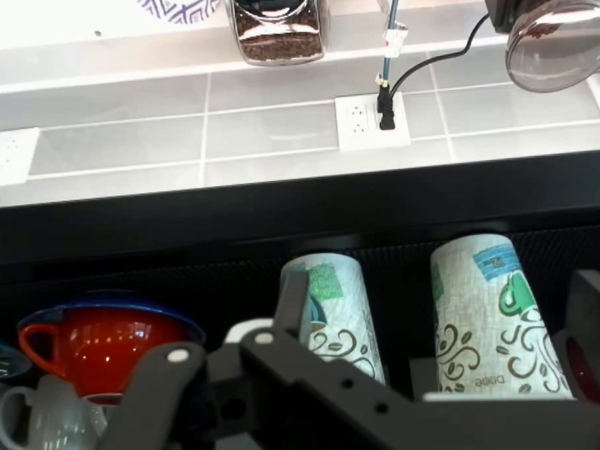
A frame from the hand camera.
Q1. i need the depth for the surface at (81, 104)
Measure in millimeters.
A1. 901

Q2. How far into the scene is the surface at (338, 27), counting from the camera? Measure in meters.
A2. 0.92

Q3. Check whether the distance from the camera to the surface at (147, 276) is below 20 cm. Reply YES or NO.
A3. NO

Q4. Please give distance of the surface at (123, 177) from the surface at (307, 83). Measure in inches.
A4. 14

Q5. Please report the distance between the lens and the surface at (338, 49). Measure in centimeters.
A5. 90

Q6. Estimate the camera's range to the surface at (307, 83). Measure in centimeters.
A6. 87

